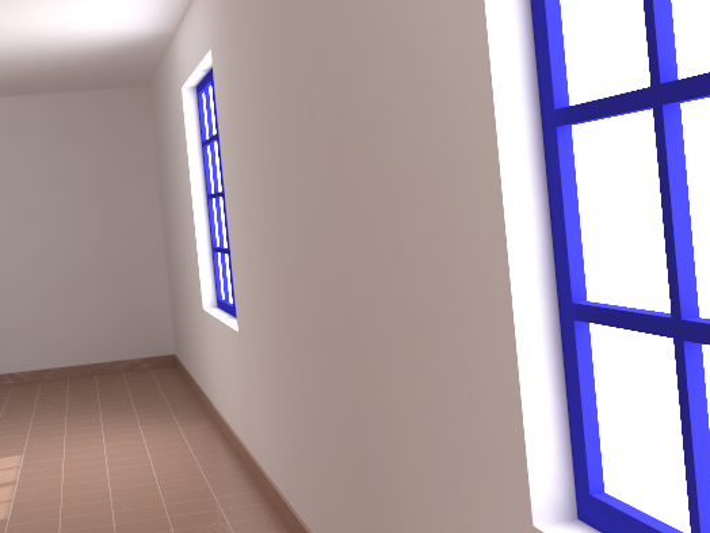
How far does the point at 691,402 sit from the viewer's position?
1.76 metres

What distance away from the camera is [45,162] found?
10.4 meters

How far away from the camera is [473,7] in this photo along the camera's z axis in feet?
7.19

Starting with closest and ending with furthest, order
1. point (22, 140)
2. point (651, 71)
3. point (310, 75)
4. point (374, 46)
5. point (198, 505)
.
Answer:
point (651, 71) → point (374, 46) → point (310, 75) → point (198, 505) → point (22, 140)

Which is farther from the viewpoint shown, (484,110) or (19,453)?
(19,453)

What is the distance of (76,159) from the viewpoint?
1042cm

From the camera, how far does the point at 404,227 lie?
2805mm

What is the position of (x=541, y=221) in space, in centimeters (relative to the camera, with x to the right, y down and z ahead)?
(33, -8, 217)

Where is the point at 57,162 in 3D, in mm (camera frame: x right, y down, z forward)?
(-2611, -916, 10388)

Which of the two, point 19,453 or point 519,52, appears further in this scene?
point 19,453

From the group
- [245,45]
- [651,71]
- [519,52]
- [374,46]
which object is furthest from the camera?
[245,45]

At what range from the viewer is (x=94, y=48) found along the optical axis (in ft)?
26.0

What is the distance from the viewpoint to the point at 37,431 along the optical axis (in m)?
7.81

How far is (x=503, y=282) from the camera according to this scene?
220 cm

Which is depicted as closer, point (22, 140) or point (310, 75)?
point (310, 75)

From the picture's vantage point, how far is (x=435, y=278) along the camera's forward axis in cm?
261

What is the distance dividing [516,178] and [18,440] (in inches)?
239

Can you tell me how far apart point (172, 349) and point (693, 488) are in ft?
30.0

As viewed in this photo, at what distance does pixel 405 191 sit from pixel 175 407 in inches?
230

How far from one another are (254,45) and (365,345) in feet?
5.77

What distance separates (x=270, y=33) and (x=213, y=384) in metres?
3.70

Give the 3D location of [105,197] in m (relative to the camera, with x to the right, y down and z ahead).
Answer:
(-2.21, -0.61, 10.49)

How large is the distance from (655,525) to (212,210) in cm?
595
